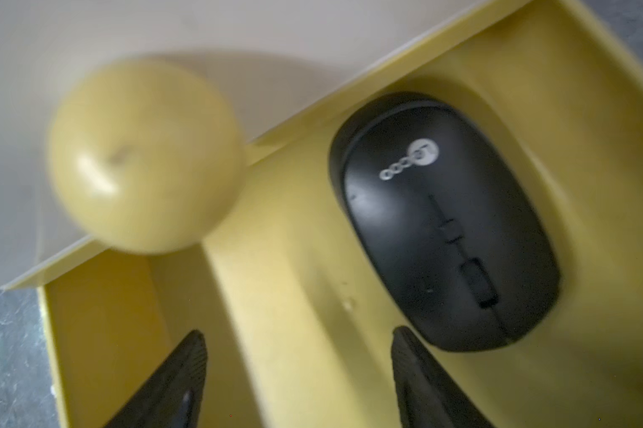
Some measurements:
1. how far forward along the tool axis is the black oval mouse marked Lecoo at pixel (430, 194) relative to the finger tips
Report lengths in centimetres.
Still 2.9 cm.
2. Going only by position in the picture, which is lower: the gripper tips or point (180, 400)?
Point (180, 400) is lower in the picture.
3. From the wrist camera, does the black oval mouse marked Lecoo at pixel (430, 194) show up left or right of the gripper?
Confirmed: right.
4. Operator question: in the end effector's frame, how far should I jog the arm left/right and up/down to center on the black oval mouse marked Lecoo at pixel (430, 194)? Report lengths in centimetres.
It's 5.0 cm to the right and 4.0 cm up.
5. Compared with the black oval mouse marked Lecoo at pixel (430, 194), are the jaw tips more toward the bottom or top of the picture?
The jaw tips are nearer the bottom of the picture than the black oval mouse marked Lecoo at pixel (430, 194).
